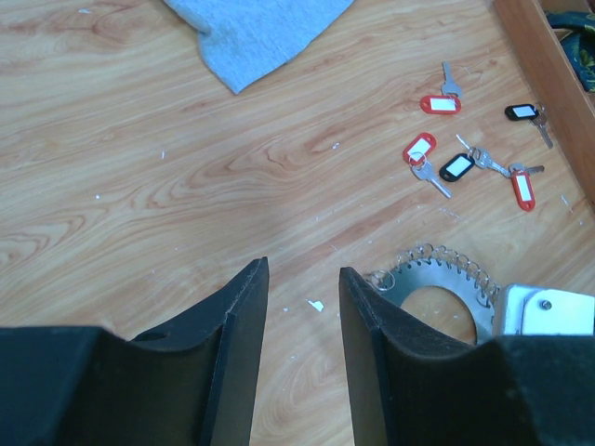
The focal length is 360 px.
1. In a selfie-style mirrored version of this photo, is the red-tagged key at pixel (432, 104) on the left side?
yes
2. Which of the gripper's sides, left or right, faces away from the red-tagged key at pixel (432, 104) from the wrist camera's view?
left
